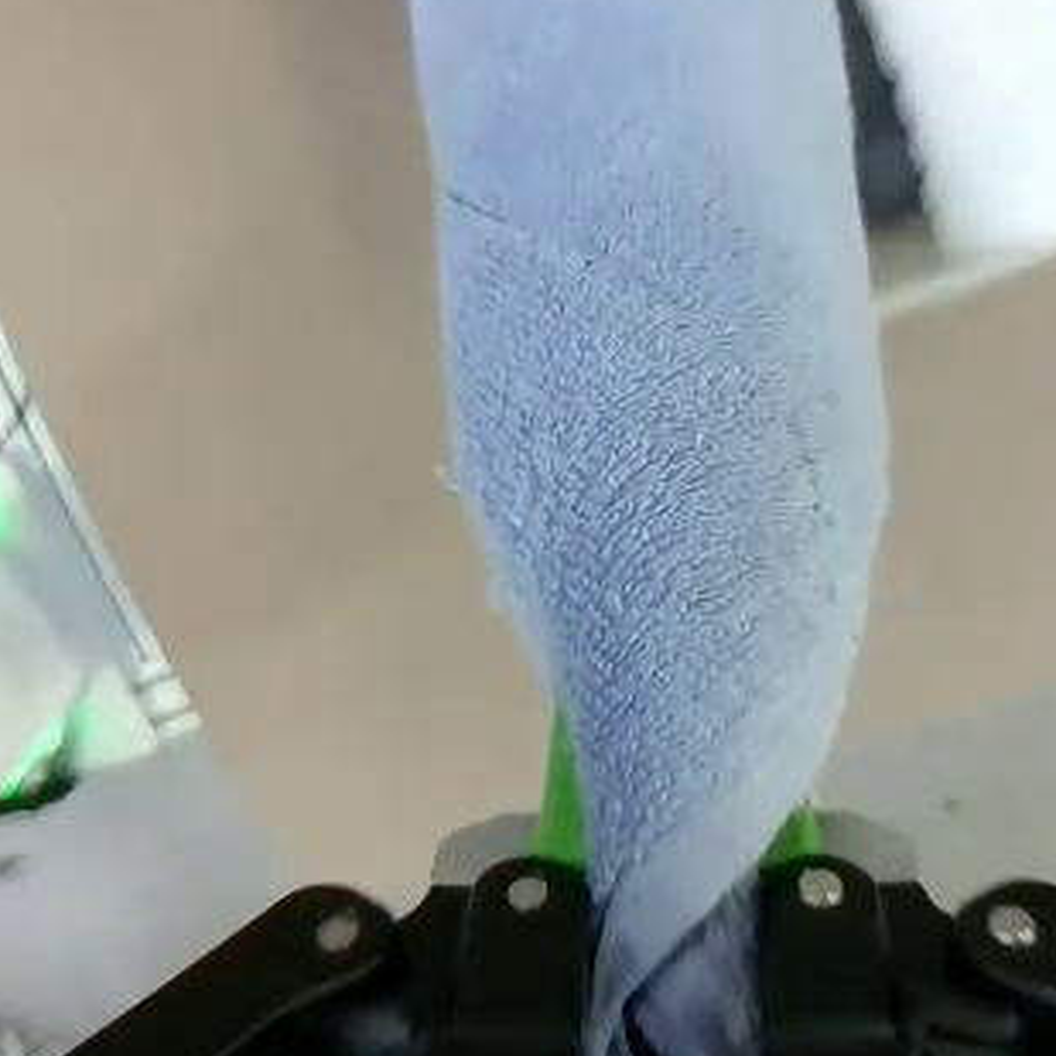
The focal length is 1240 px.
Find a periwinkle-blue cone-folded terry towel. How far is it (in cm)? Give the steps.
Location: (654, 271)
Edge pixels: (453, 405), (875, 367)
Size in the image = sqrt((875 - 453)^2 + (405 - 367)^2) = 424 px
Physical size: about 4.6 cm
Distance = focal length * physical size / size in the image = 1240 * 4.6 / 424 = 13.5 cm
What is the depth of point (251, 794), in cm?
68.9
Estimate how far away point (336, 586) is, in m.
0.645
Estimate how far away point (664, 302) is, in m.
0.127
